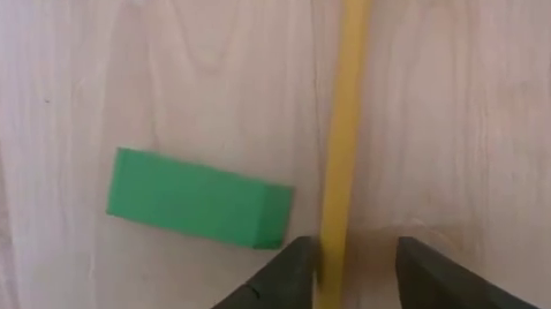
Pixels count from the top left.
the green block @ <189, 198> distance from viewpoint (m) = 0.096
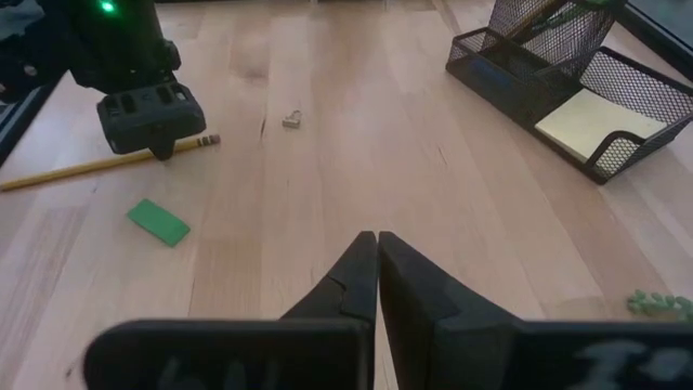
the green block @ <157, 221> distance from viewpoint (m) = 0.269
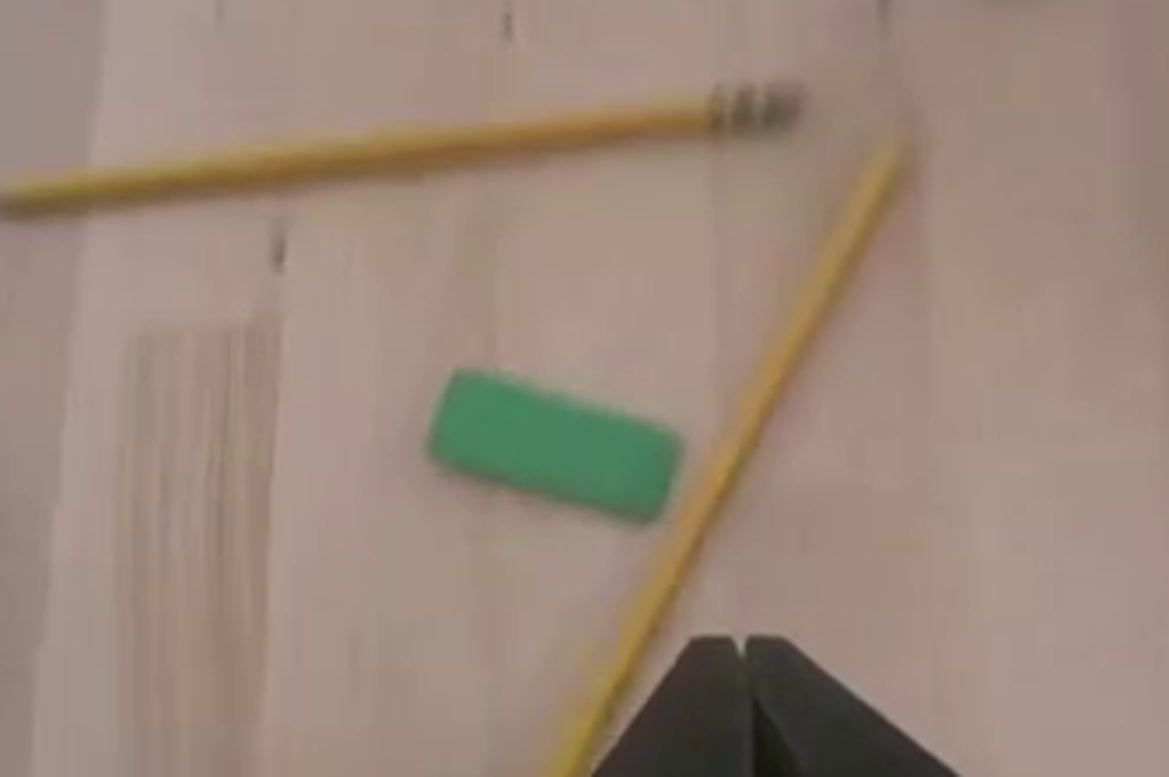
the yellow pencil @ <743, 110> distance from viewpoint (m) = 0.252
